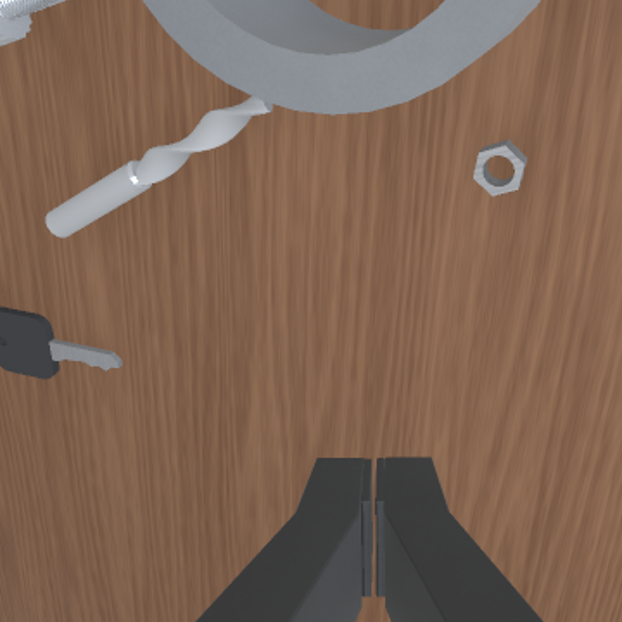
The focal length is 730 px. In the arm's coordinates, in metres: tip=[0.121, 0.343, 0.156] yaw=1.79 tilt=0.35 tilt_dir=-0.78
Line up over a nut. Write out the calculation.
Nut: pixel (493, 182)
Going straight down, the gripper lands at: (459, 316)
Error right in the picture ≈ 0.008 m
Error up in the picture ≈ 0.046 m
Picture right, in the arm's axes = (cos(yaw), sin(yaw)) = (cos(1.79), sin(1.79)) = (-0.217, 0.976)
Picture up, in the arm's axes = (-sin(yaw), cos(yaw)) = (-0.976, -0.217)
Move = error right * picture right + error up * picture up = 0.008 * (-0.217, 0.976) + 0.046 * (-0.976, -0.217) = (-0.047, -0.002) m
New position = tip + move = (0.121, 0.343) + (-0.047, -0.002) = (0.074, 0.341) m
Distance to move = sqrt((-0.047)^2 + (-0.002)^2) = 0.047 m
Lined up before the move (within 0.02 m)? 0.047 >= 0.02, so no
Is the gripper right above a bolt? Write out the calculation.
Bolt: pixel (11, 6)
Going straight down, the gripper lands at: (459, 316)
Error right in the picture ≈ -0.135 m
Error up in the picture ≈ 0.089 m
Picture right, in the arm's axes = (cos(yaw), sin(yaw)) = (cos(1.79), sin(1.79)) = (-0.217, 0.976)
Picture up, in the arm's axes = (-sin(yaw), cos(yaw)) = (-0.976, -0.217)
Move = error right * picture right + error up * picture up = -0.135 * (-0.217, 0.976) + 0.089 * (-0.976, -0.217) = (-0.058, -0.151) m
New position = tip + move = (0.121, 0.343) + (-0.058, -0.151) = (0.063, 0.192) m
Distance to move = sqrt((-0.058)^2 + (-0.151)^2) = 0.162 m
Lined up (within 0.02 m)? 0.162 >= 0.02, so no
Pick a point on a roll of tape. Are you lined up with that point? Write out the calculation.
Roll of tape: pixel (282, 33)
Going straight down, the gripper lands at: (459, 316)
Error right in the picture ≈ -0.038 m
Error up in the picture ≈ 0.088 m
Picture right, in the arm's axes = (cos(yaw), sin(yaw)) = (cos(1.79), sin(1.79)) = (-0.217, 0.976)
Picture up, in the arm's axes = (-sin(yaw), cos(yaw)) = (-0.976, -0.217)
Move = error right * picture right + error up * picture up = -0.038 * (-0.217, 0.976) + 0.088 * (-0.976, -0.217) = (-0.078, -0.056) m
New position = tip + move = (0.121, 0.343) + (-0.078, -0.056) = (0.043, 0.287) m
Distance to move = sqrt((-0.078)^2 + (-0.056)^2) = 0.096 m
Lined up (within 0.02 m)? 0.096 >= 0.02, so no
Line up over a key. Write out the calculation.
Key: pixel (37, 344)
Going straight down, the gripper lands at: (459, 316)
Error right in the picture ≈ -0.165 m
Error up in the picture ≈ -0.035 m
Picture right, in the arm's axes = (cos(yaw), sin(yaw)) = (cos(1.79), sin(1.79)) = (-0.217, 0.976)
Picture up, in the arm's axes = (-sin(yaw), cos(yaw)) = (-0.976, -0.217)
Move = error right * picture right + error up * picture up = -0.165 * (-0.217, 0.976) + (-0.035) * (-0.976, -0.217) = (0.070, -0.153) m
New position = tip + move = (0.121, 0.343) + (0.070, -0.153) = (0.191, 0.190) m
Distance to move = sqrt(0.070^2 + (-0.153)^2) = 0.168 m
Lined up before the move (within 0.02 m)? 0.168 >= 0.02, so no
